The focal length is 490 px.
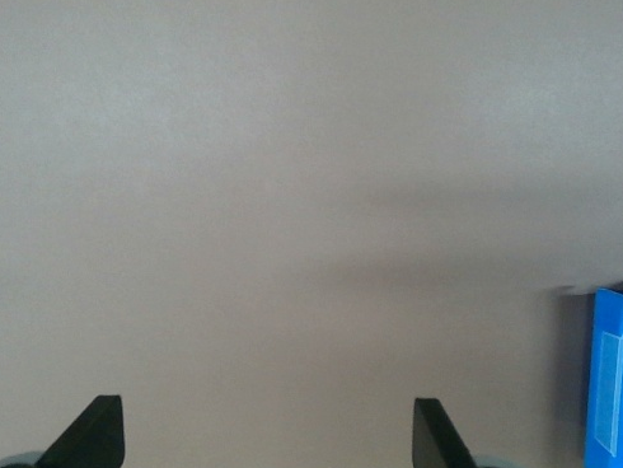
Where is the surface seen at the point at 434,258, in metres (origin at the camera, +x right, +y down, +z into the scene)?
(0.153, 0.031, 0.620)

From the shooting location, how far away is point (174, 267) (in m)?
0.618

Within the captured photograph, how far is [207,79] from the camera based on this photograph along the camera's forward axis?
0.580 meters

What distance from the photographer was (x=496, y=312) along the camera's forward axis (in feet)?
2.071

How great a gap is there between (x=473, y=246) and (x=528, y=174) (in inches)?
4.23

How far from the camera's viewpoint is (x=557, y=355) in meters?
0.642

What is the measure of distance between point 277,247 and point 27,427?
0.424 metres

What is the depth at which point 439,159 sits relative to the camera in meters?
0.600

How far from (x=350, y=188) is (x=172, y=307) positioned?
0.890 feet

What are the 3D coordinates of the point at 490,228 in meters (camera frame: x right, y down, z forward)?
(0.221, -0.007, 0.614)

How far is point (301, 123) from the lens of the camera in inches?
23.28

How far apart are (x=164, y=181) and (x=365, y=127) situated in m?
0.252

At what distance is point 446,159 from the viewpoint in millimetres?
600

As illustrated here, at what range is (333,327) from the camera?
63.2 centimetres

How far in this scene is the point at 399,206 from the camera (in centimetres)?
60.9

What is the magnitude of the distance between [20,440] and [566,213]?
2.543 ft

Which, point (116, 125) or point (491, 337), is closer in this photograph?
point (116, 125)

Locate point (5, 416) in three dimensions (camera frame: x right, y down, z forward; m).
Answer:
(-0.413, 0.247, 0.646)

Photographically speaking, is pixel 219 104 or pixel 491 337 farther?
pixel 491 337

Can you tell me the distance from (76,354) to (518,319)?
575 millimetres
